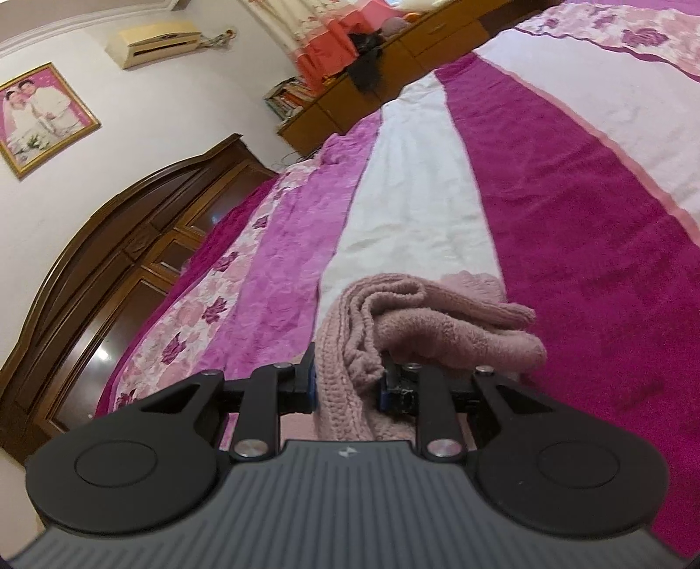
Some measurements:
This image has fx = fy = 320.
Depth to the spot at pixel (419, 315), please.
13.6 centimeters

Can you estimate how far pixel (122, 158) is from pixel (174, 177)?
31.7 centimeters

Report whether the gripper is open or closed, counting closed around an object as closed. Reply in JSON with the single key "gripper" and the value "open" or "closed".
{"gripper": "closed"}

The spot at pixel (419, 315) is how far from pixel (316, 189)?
99.6 centimeters

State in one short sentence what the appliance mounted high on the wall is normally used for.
It is normally used to cool the air in a room.

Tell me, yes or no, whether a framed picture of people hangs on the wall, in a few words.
Yes, on the left wall.

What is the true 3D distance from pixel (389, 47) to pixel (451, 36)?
43.0 centimeters

